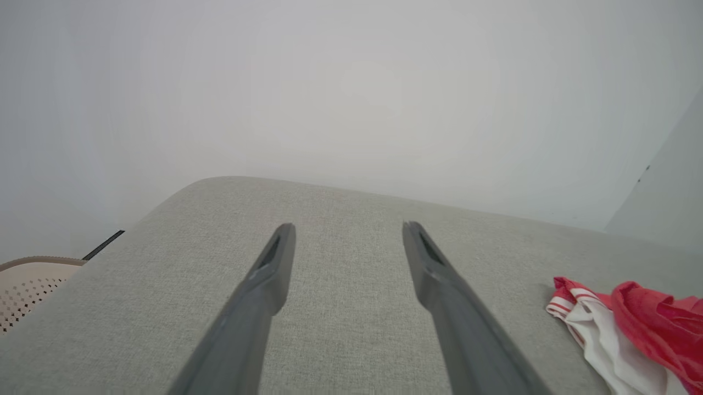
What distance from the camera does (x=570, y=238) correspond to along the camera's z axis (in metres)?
0.394

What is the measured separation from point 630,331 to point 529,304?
3.39 inches

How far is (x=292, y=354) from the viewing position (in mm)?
213

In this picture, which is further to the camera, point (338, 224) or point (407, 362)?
point (338, 224)

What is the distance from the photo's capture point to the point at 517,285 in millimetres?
296

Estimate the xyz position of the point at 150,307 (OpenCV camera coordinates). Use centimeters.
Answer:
(-17.4, 10.6, 23.0)

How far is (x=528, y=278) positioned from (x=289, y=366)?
27.6 centimetres

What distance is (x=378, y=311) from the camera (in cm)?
25.2

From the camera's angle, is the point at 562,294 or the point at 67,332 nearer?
the point at 67,332

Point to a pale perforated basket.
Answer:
(27, 286)

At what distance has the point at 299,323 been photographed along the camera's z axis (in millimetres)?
235

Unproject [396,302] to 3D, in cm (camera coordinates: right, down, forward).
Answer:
(4.8, 11.3, 26.3)

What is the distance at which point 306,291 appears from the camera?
26.4cm

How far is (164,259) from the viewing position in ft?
0.922

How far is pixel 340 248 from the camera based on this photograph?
1.056 ft

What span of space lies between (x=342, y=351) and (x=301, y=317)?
47 millimetres

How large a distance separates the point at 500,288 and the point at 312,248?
8.43 inches
